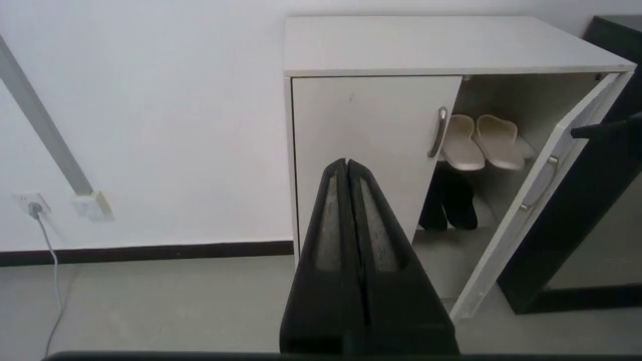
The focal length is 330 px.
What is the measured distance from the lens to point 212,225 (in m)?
1.02

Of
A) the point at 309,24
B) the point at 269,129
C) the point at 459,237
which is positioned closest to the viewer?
the point at 309,24

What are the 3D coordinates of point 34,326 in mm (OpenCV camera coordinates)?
(-825, 414, 952)

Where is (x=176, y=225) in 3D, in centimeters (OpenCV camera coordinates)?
(-43.9, 12.7, 100.6)

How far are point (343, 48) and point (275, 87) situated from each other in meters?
0.26

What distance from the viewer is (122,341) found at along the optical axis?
0.92 meters

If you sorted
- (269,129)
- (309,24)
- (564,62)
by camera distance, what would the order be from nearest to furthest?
1. (564,62)
2. (309,24)
3. (269,129)

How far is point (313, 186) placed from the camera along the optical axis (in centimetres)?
55.5

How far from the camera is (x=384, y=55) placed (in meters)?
0.47

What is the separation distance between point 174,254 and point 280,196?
43.3 cm

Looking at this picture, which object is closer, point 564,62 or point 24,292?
point 564,62

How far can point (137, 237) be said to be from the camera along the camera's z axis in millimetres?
1031

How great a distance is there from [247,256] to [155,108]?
22.20 inches

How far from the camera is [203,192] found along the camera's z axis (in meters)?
0.93

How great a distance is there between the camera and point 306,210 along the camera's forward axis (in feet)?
1.93

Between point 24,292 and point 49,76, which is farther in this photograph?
point 24,292

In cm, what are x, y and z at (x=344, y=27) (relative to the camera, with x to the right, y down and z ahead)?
(4.5, -27.8, 58.7)

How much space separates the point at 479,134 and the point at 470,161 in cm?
10.3

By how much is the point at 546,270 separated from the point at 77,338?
4.209ft

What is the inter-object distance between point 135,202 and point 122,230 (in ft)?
0.47

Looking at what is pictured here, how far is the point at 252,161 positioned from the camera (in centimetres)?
86.8

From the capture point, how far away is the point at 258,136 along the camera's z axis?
81.8 centimetres

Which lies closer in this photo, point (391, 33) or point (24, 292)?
point (391, 33)
